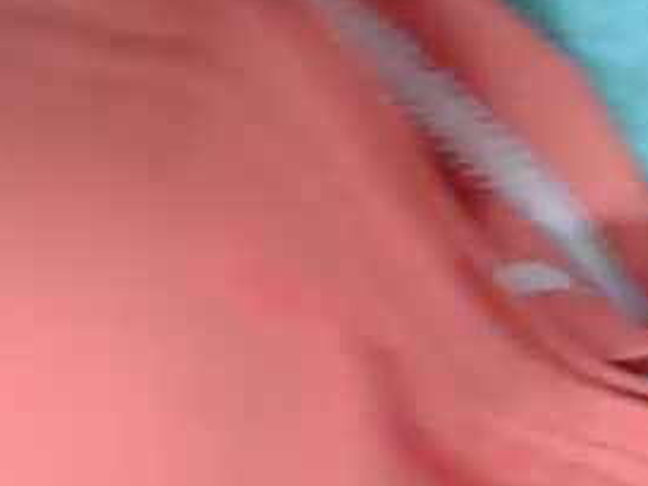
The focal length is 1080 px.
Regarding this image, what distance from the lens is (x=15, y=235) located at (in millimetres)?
160

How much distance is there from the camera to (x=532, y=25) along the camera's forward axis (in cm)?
16.3

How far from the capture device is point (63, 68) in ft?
0.498

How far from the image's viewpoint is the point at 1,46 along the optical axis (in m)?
0.152

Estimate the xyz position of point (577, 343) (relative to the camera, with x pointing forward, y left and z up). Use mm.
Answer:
(151, -36, -14)

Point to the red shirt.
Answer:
[87,326]

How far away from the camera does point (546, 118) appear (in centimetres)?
14.9

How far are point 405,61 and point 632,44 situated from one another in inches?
1.54

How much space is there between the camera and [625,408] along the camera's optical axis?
0.152 meters

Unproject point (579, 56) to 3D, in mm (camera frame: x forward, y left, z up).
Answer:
(163, -38, 28)

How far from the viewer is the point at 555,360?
151mm

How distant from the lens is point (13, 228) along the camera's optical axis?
0.524 ft
